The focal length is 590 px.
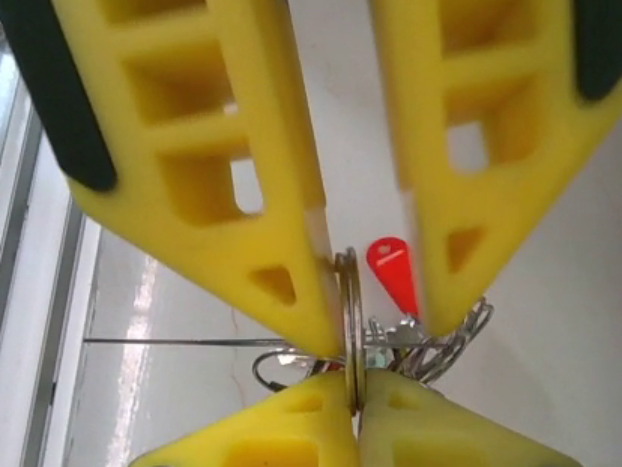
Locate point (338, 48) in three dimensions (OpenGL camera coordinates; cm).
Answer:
(1.5, 9.9, -31.0)

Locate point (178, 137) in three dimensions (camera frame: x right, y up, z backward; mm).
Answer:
(-15, 11, -65)

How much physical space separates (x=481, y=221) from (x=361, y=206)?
8.81 inches

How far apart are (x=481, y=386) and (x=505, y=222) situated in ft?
0.73

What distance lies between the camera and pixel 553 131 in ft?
0.21

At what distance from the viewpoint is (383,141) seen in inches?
11.71

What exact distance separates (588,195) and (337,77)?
142mm

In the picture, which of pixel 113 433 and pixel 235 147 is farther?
pixel 113 433

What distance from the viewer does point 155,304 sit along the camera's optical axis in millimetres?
288

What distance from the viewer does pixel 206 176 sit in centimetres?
8.1

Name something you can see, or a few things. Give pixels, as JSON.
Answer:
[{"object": "keyring", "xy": [349, 344]}]

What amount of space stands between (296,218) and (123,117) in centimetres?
2.2

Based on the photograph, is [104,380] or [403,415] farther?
[104,380]

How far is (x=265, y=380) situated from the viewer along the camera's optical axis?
0.28 meters

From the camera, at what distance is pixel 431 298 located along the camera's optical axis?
2.88 inches

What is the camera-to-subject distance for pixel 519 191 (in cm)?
6.7

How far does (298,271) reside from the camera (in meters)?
0.07
